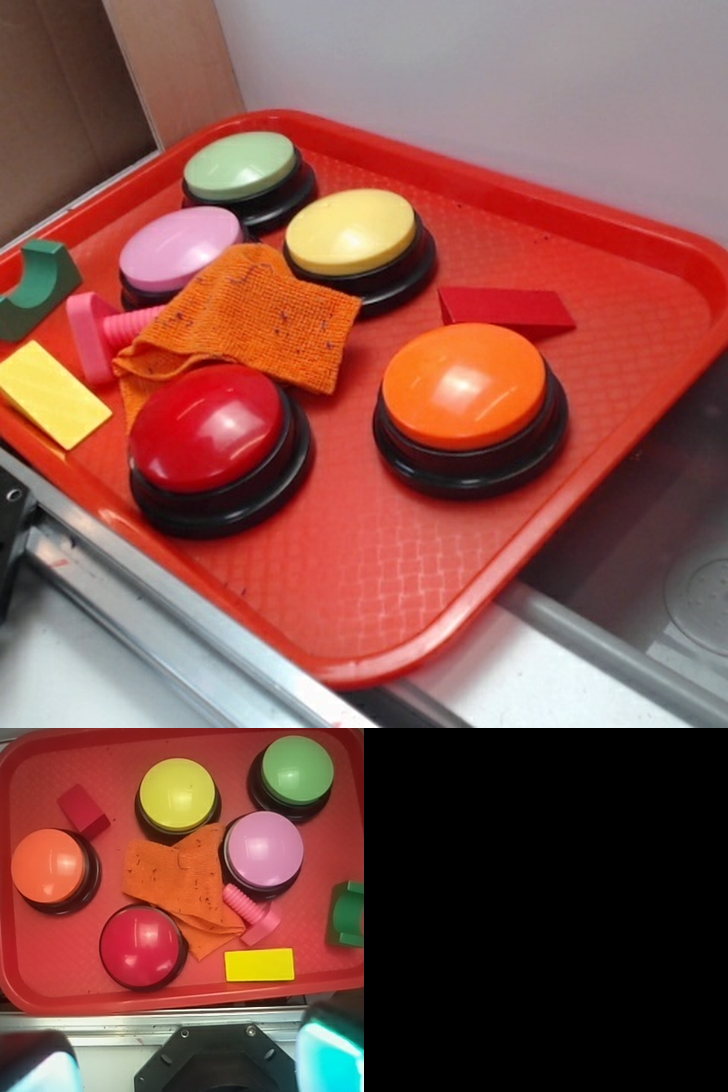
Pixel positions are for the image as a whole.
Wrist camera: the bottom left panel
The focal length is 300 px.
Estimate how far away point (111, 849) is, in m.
0.300
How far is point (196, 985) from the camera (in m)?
0.293
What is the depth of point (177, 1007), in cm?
28.0
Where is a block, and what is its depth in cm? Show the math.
Pixel: (351, 913)
Endpoints: (345, 946), (356, 881)
Size in pixels = √((356 - 345)² + (946 - 881)²) = 66 px
Physical size ≈ 6.3 cm
Distance from the camera = focal length × physical size / size in pixels = 300 × 6.3 / 66 = 28.6 cm
